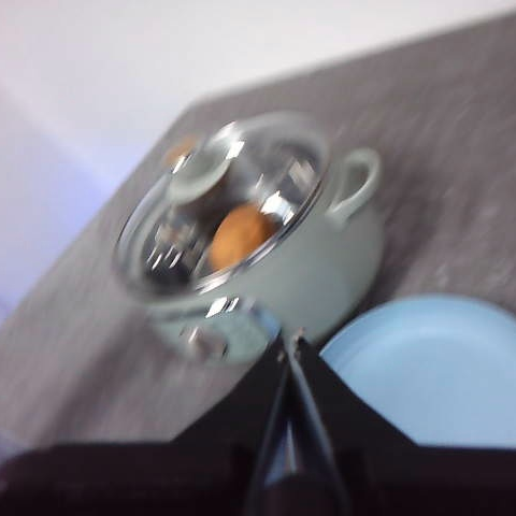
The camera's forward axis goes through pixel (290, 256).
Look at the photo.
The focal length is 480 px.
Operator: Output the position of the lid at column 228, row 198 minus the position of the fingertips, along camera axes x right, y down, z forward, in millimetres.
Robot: (-69, -91, 405)
